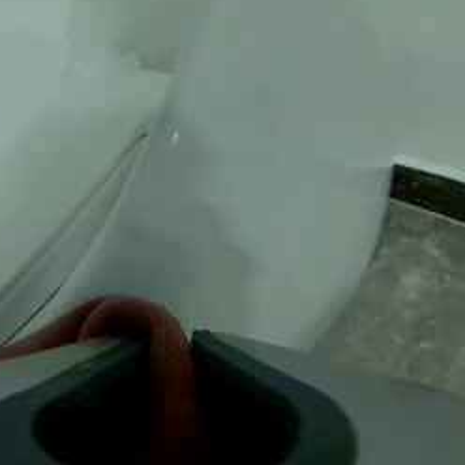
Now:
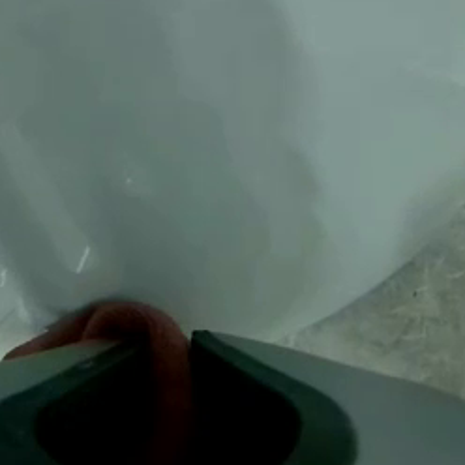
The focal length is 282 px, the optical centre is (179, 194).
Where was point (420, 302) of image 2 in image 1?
[351, 350]
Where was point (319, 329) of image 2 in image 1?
hidden
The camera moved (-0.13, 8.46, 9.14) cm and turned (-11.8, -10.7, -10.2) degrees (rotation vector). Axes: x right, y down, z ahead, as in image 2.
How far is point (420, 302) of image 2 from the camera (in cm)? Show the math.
Same point in image 1: (351, 350)
Lens distortion: too large to triangulate
Depth ~ 27.6 cm
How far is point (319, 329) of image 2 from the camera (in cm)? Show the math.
Same point in image 1: hidden, so can't triangulate
Depth ~ 31.5 cm
